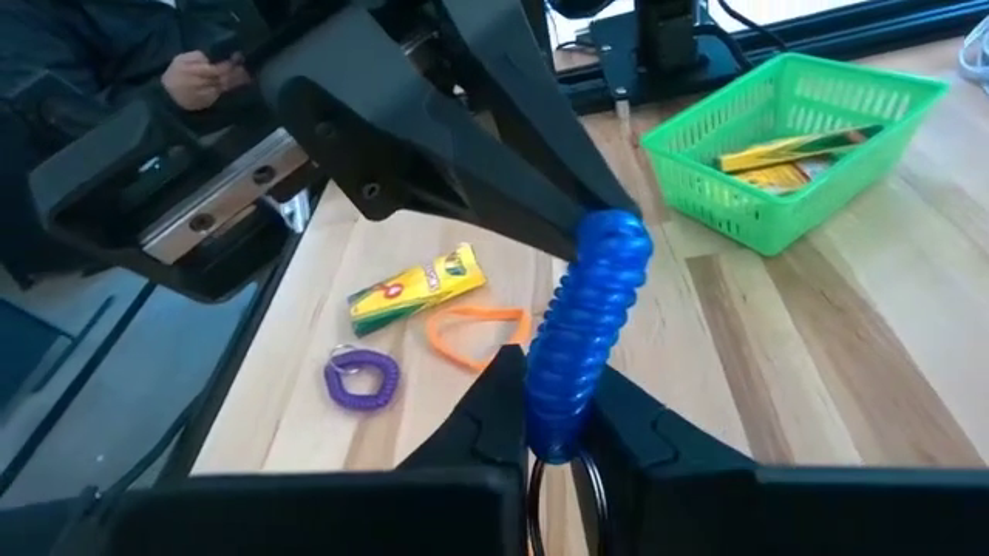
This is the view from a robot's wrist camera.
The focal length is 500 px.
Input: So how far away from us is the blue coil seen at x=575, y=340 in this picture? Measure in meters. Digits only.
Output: 0.076
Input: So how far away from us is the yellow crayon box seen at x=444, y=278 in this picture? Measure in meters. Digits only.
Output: 0.346
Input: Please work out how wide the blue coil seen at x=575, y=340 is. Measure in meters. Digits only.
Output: 0.011
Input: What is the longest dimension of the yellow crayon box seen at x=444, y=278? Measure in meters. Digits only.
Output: 0.093
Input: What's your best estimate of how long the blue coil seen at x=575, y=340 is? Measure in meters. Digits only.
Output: 0.040
